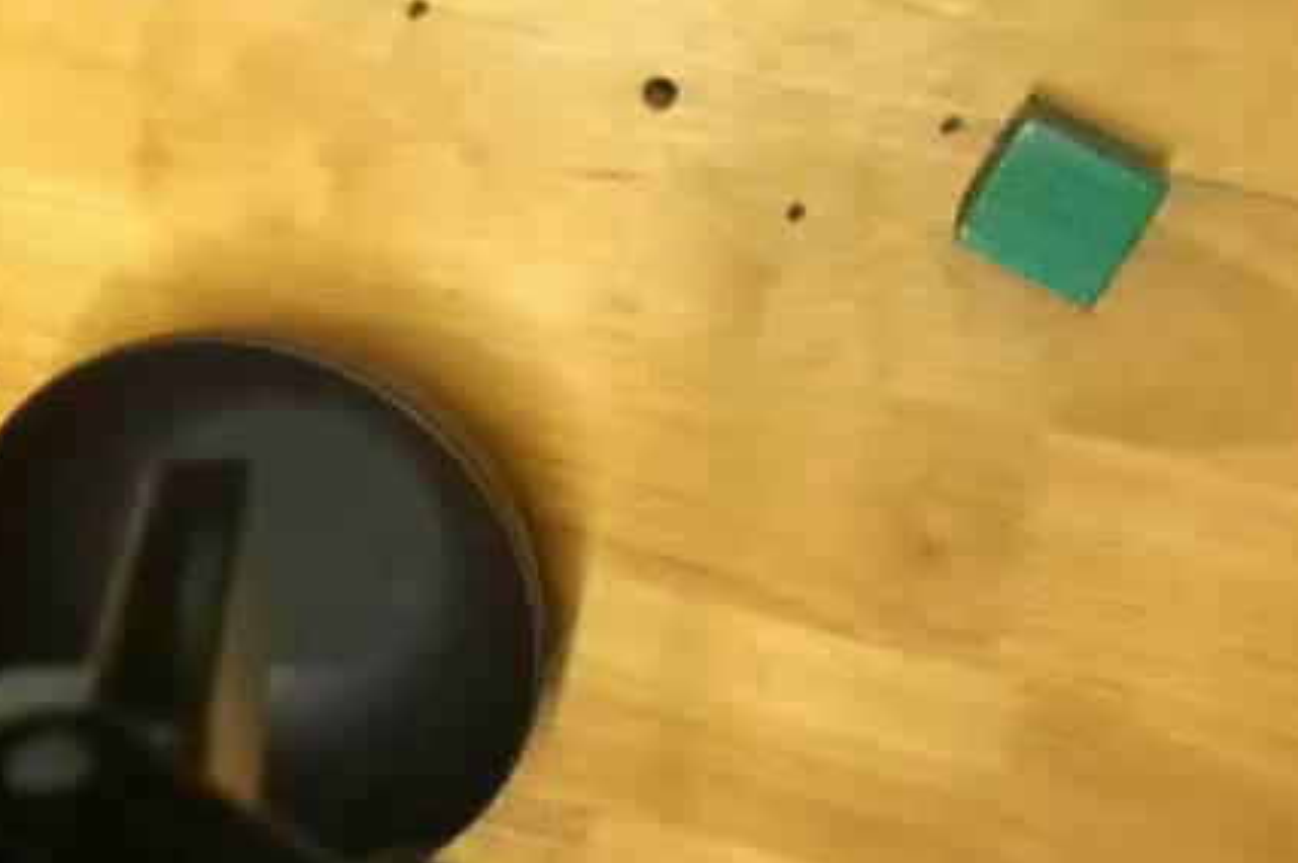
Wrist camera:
object width the small teal-green cube - 4.2 centimetres
depth at the small teal-green cube - 55.7 centimetres
